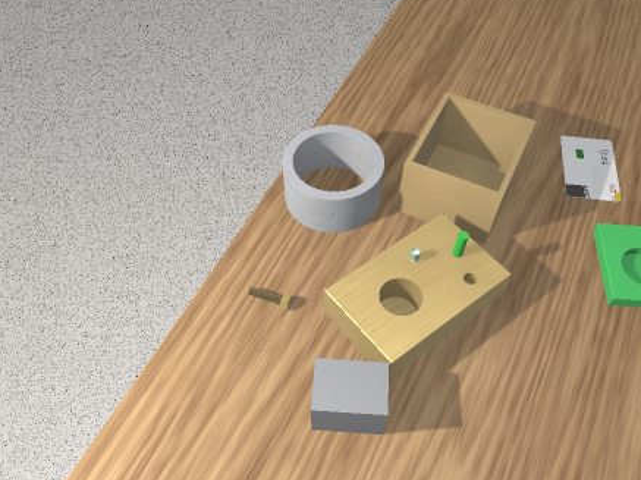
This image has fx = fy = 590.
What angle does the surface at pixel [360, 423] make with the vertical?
Approximately 0 deg
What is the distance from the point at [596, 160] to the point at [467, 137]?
Approximately 14 cm
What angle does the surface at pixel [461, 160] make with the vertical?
Approximately 89 deg
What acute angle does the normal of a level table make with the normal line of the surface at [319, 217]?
Approximately 90 deg
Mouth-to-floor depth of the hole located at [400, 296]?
Approximately 3 cm
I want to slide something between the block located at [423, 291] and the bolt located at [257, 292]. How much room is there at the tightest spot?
Approximately 3 cm
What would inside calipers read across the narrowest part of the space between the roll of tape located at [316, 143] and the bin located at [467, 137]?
Approximately 2 cm
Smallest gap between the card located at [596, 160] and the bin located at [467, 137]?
Approximately 5 cm
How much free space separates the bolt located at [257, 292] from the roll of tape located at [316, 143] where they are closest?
Approximately 8 cm
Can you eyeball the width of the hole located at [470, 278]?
Approximately 1 cm
